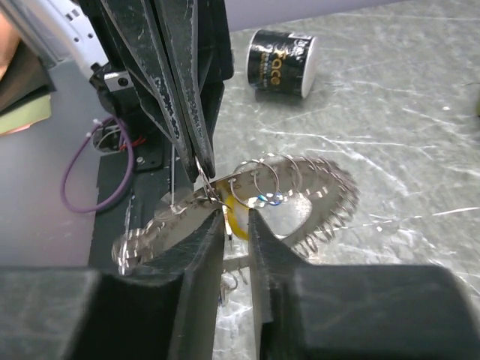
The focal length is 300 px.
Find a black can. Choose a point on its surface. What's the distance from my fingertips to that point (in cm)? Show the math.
Where the fingertips would meet: at (235, 215), depth ~ 14.9 cm
Black can: at (282, 54), depth ~ 47.1 cm
Ahead = object depth - fingertip depth = 47.1 - 14.9 = 32.2 cm
Right of the fingertips ~ 6.4 cm
Down from the fingertips ~ -21.8 cm
Total distance = sqrt(ahead**2 + right**2 + down**2) = sqrt(32.2**2 + 6.4**2 + (-21.8)**2) = 39.4 cm
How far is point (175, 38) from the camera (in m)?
0.124
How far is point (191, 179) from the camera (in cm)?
13.1
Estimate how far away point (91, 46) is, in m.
0.392
